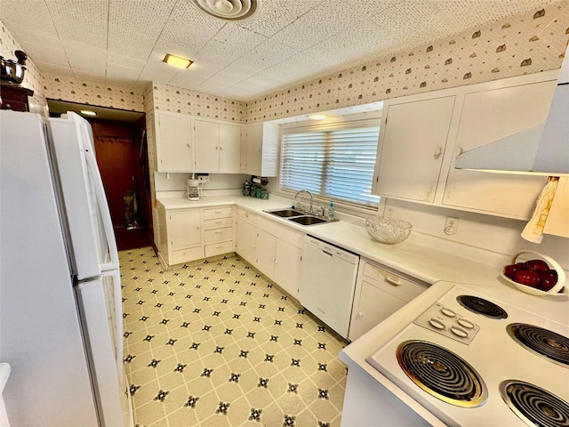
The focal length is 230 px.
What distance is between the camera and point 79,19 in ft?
5.25

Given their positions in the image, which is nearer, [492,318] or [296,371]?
[492,318]

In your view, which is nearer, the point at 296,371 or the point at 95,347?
the point at 95,347

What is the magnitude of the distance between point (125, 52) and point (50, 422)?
265 centimetres

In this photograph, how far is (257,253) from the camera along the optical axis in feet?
9.98

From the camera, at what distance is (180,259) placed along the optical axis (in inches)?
123

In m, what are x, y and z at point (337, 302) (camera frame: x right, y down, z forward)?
(0.46, 0.77, 1.97)

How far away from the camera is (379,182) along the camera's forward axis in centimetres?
190

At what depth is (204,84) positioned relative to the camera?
2943 millimetres

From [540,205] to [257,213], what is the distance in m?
2.42

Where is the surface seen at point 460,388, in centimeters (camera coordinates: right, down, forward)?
(51, 50, 66)

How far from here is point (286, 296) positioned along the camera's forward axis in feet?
8.77

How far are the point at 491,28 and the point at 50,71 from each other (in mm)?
4264

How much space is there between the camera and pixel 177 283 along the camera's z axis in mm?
2850

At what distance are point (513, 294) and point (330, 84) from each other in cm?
231

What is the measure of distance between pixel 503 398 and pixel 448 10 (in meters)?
1.88

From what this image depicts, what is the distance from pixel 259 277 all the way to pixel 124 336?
1.53 metres

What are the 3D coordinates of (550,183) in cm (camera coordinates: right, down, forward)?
(137, -15, 118)

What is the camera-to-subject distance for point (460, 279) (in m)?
1.36

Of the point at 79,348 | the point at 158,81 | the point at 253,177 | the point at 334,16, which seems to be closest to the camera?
the point at 79,348

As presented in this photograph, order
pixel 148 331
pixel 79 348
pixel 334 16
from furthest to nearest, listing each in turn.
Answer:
1. pixel 148 331
2. pixel 334 16
3. pixel 79 348

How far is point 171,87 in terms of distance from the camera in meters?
3.03

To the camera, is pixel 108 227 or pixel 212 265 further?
pixel 212 265
